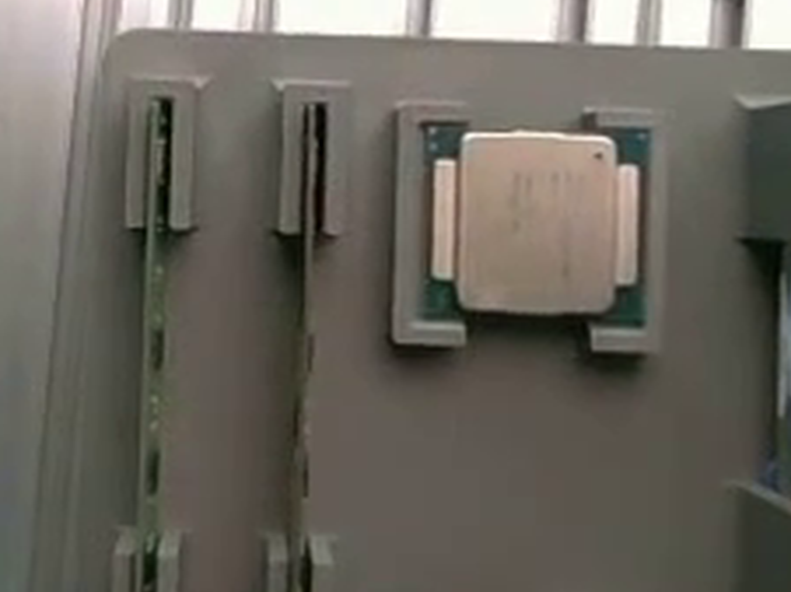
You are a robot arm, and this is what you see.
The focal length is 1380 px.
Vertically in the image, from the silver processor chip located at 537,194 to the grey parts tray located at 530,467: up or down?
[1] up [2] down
[2] down
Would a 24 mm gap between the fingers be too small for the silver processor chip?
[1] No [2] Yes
[2] Yes
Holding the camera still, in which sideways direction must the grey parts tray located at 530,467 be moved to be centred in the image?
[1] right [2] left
[2] left
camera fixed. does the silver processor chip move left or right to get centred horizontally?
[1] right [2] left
[2] left
